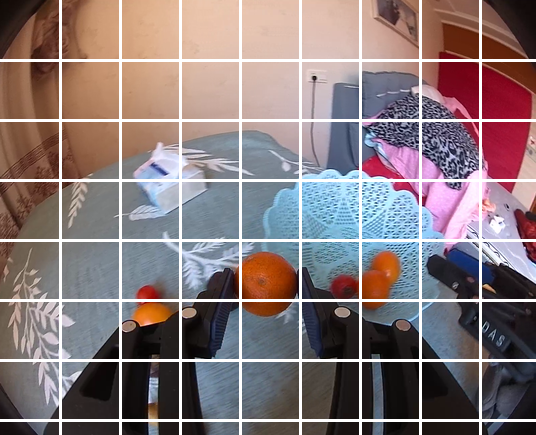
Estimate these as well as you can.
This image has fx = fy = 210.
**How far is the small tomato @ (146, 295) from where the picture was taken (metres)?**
~0.182 m.

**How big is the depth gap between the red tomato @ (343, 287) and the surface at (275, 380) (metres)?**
~0.049 m.

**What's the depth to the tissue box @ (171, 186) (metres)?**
~0.294 m.

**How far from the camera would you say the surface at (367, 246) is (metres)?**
~0.247 m.

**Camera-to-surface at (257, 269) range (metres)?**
~0.113 m.

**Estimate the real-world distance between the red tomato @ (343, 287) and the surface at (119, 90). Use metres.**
~1.154 m.

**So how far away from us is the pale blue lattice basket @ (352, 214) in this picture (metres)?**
~0.281 m.

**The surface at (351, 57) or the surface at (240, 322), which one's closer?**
The surface at (240, 322).

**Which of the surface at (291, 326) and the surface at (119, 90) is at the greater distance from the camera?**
The surface at (119, 90).

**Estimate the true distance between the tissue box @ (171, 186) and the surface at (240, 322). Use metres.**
~0.222 m.

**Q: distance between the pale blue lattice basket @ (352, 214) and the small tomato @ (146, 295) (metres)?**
~0.282 m.

